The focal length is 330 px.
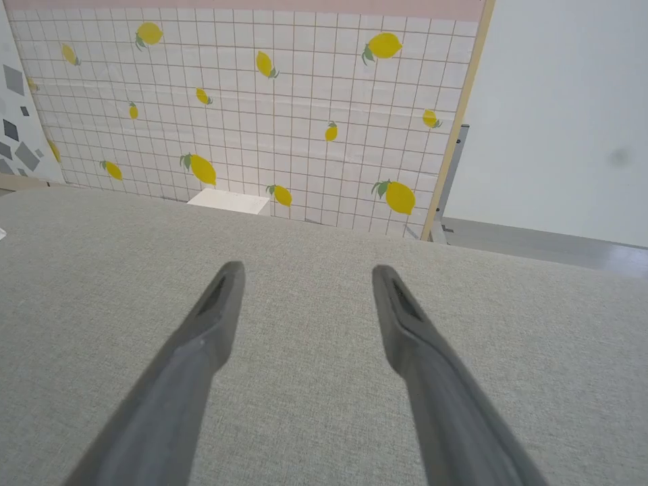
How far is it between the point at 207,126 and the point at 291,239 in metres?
0.671

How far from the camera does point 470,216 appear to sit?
1.124 metres

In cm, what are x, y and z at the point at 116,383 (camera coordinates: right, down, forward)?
(-15.0, 10.3, 22.7)

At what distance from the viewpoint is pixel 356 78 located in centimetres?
79.3

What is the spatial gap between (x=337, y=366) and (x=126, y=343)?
6.70 inches

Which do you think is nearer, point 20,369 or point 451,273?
point 20,369

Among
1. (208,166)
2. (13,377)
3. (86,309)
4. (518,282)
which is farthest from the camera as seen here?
(208,166)

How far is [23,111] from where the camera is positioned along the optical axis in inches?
38.93

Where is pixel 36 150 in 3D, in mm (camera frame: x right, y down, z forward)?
(-1017, -331, 1068)

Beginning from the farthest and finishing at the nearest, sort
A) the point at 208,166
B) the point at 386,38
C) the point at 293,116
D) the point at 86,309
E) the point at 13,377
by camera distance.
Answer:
the point at 208,166
the point at 293,116
the point at 386,38
the point at 86,309
the point at 13,377

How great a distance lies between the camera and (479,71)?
2.959 ft

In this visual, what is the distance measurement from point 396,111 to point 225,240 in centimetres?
60.2

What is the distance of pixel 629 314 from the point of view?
0.356m

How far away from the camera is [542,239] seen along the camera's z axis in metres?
1.120

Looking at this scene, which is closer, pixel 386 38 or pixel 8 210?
pixel 8 210

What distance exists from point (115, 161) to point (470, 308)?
1149 millimetres

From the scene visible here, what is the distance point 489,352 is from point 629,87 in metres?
0.981

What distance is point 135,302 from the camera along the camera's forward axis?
293 mm

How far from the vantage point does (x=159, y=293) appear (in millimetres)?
305

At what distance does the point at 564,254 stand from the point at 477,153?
460 mm

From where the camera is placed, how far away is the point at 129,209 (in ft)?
1.484

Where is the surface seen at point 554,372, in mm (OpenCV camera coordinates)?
(182, 103, 274)

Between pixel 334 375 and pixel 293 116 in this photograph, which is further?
pixel 293 116
